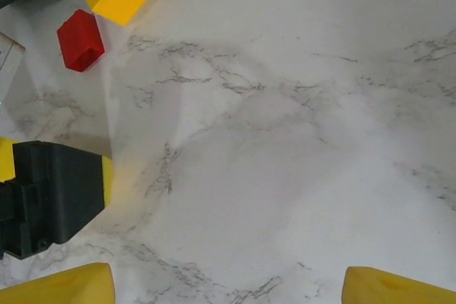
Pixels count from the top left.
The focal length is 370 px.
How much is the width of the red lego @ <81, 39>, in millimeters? Around 35 millimeters
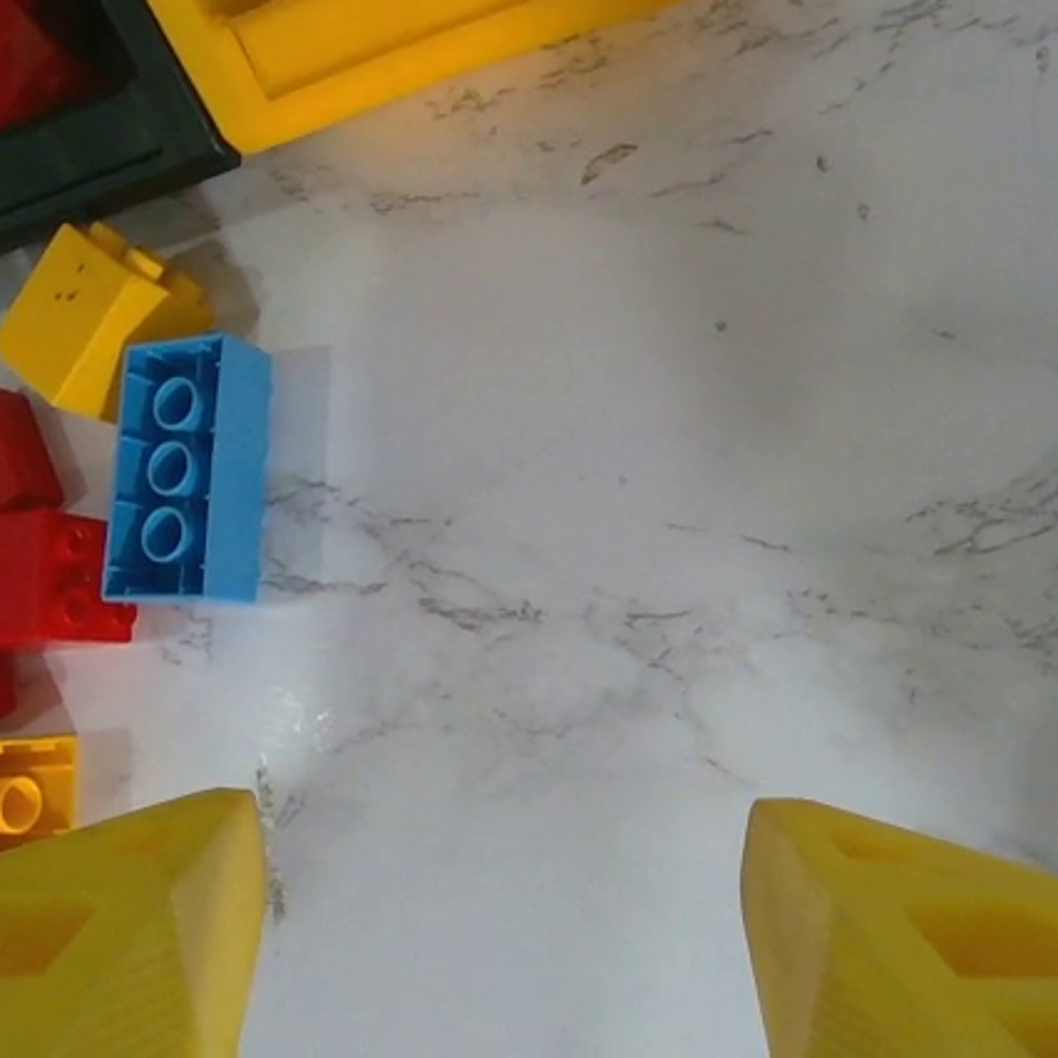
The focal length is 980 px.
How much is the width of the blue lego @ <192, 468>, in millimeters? Around 37 millimeters
